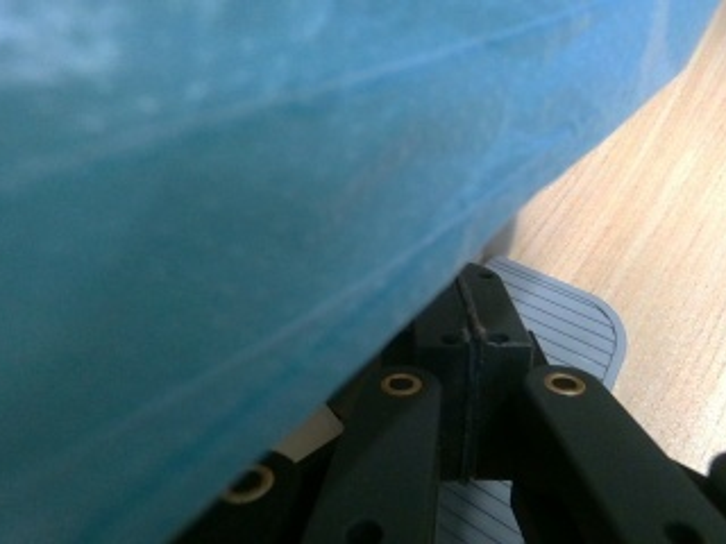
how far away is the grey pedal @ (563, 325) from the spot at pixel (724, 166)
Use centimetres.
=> roughly 7.4 cm
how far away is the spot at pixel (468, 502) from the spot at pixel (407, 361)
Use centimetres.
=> roughly 3.0 cm
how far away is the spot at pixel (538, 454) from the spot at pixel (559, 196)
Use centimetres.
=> roughly 10.1 cm
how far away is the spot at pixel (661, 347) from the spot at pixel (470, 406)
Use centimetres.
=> roughly 6.3 cm
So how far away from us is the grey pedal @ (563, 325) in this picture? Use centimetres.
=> Its depth is about 11.5 cm.
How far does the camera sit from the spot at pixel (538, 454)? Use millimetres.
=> The depth is 61 mm.
